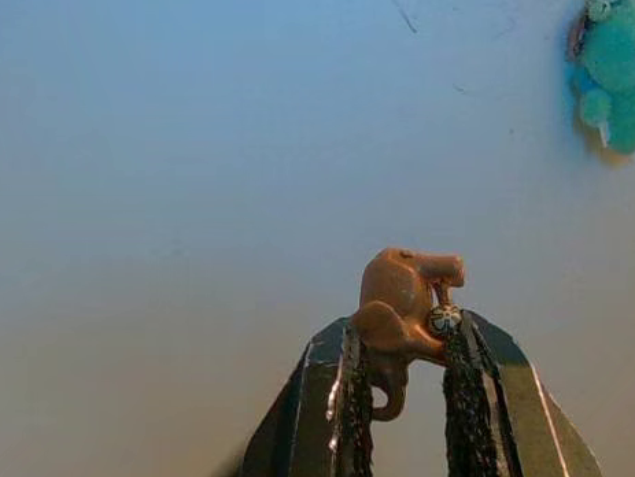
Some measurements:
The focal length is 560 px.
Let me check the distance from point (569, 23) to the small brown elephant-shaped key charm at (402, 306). ~28.8 cm
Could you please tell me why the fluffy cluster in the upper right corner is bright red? The cluster in the upper right corner is actually teal green, not red.
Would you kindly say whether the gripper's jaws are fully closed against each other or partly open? Partly open
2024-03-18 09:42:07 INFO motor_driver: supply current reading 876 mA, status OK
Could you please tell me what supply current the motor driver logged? The motor driver logged a supply current of 876 mA.
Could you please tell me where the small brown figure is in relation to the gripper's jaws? Between the jaw tips
